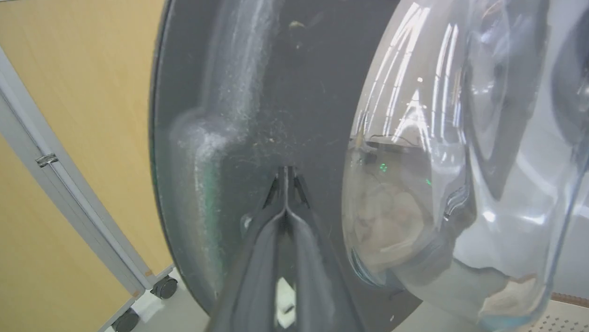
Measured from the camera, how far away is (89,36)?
0.346 m

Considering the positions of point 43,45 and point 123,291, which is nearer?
point 43,45

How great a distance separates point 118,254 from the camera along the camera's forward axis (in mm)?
511

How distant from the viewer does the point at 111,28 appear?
36.2 cm

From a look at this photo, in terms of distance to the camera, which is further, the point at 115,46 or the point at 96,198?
the point at 96,198

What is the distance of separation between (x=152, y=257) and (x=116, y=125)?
348mm

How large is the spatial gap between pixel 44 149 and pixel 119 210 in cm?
17.7

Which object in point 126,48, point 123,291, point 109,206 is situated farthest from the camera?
point 123,291

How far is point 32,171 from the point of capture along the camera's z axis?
0.354m

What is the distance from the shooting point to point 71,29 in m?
0.328

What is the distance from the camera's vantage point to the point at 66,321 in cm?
46.0

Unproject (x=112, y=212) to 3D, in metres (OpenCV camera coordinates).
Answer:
(-0.388, 0.099, 0.473)

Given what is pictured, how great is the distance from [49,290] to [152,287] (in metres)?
0.228

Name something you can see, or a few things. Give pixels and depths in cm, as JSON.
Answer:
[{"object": "door", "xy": [86, 78], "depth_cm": 36.3}]

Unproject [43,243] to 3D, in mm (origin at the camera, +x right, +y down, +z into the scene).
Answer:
(-464, 144, 396)

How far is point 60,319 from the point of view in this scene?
0.452 metres

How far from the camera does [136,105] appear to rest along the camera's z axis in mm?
432

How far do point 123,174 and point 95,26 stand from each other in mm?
274
